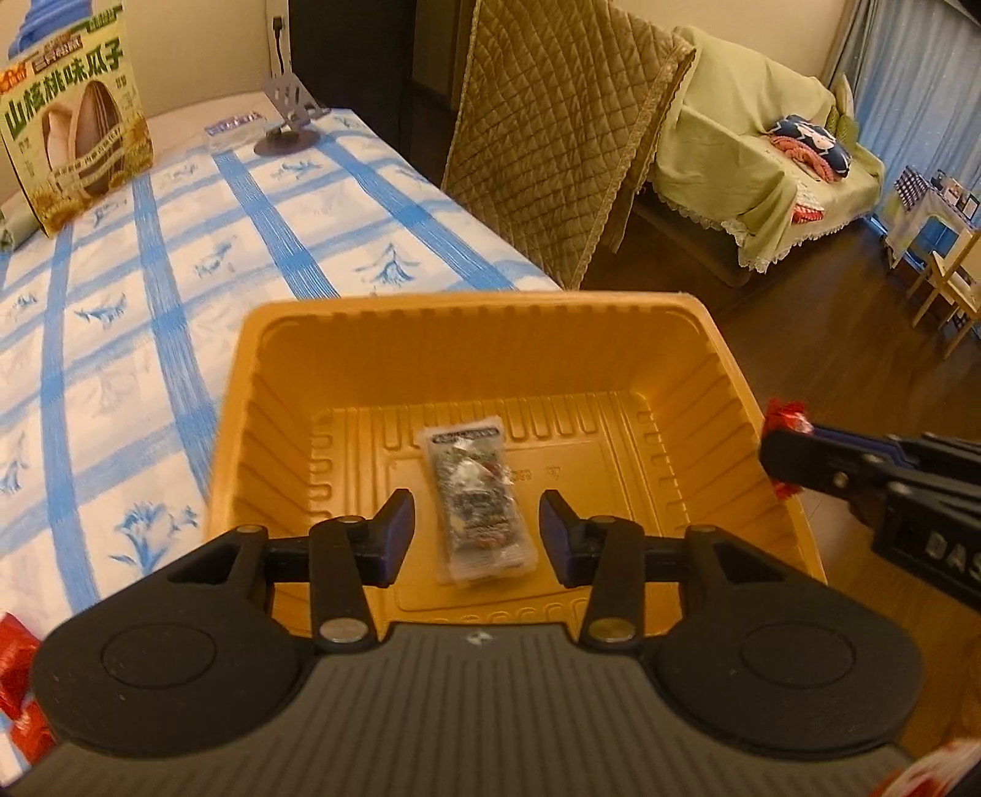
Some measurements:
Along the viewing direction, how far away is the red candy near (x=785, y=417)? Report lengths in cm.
I'd estimate 14.9 cm.

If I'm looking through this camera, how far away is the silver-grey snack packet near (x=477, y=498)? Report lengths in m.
Around 0.221 m.

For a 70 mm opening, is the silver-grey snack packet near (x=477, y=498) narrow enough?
yes

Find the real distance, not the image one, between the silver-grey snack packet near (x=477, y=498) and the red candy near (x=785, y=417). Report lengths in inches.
It's about 5.8 in.

